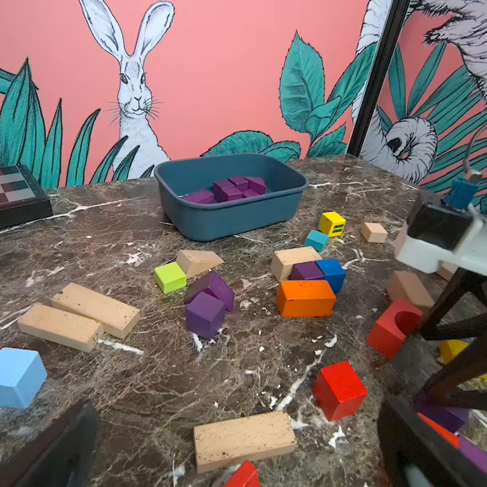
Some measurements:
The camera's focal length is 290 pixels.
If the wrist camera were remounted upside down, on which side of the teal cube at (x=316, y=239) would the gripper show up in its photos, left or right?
right

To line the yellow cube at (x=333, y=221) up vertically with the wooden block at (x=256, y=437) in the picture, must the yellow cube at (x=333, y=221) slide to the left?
yes

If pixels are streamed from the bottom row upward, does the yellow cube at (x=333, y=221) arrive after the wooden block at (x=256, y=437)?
yes

